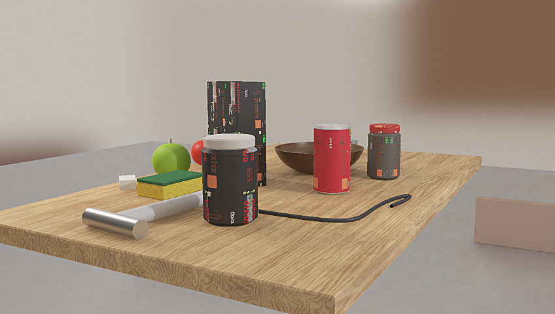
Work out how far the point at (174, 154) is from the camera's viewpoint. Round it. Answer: 104 centimetres.
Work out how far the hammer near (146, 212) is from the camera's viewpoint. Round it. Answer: 74 centimetres.
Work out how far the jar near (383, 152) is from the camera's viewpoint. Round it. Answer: 103 centimetres.
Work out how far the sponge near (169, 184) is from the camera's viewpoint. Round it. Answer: 90 centimetres.
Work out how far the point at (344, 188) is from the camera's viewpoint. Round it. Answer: 92 centimetres.
